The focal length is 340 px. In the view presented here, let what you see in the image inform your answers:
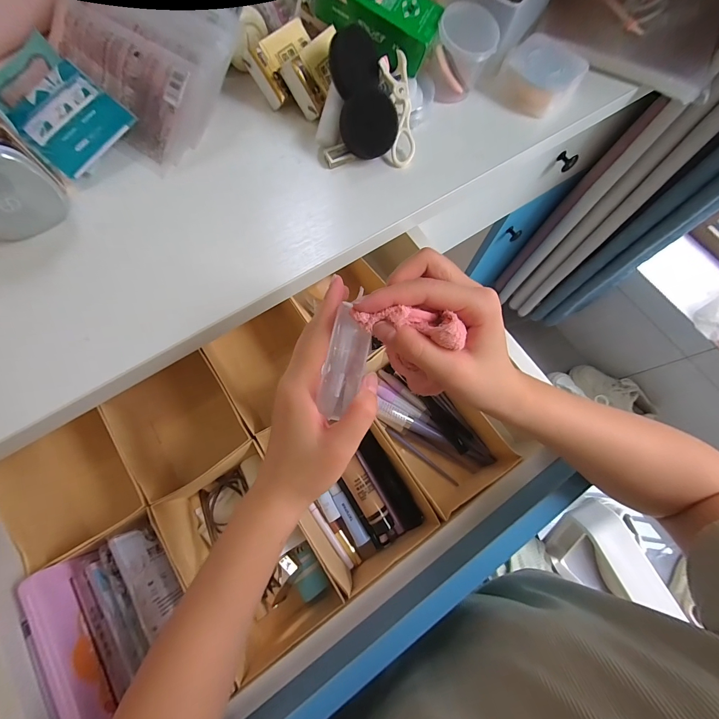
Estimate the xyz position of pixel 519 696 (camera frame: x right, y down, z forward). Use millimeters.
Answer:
(93, 197, 197)

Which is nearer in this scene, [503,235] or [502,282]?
[503,235]

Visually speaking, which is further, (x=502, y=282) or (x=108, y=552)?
(x=502, y=282)

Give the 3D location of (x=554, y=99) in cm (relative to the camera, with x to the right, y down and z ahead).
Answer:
(21.8, -29.0, 37.6)

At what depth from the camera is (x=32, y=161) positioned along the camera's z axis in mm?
288

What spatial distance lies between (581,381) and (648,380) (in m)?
0.160

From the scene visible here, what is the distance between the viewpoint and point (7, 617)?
0.281m

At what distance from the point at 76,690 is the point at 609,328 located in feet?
4.114

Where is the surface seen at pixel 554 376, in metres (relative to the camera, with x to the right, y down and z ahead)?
(0.620, 0.055, 1.075)

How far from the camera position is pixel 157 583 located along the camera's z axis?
319 millimetres

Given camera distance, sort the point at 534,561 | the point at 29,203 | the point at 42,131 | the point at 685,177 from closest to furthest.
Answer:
the point at 29,203 < the point at 42,131 < the point at 534,561 < the point at 685,177

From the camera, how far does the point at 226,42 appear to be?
0.336 m

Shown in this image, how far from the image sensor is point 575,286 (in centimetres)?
84.0

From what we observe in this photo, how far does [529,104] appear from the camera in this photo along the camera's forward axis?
38.9cm

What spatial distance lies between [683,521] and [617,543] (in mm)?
204

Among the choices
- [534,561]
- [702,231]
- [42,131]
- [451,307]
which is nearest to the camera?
[451,307]

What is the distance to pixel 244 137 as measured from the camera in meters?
0.372

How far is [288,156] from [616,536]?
59.9cm

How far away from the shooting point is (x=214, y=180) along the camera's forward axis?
1.183ft

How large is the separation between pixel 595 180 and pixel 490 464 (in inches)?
22.39

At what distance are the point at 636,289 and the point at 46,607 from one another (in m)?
1.202

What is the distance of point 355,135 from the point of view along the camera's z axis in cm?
33.6

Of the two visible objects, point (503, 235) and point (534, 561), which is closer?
point (534, 561)
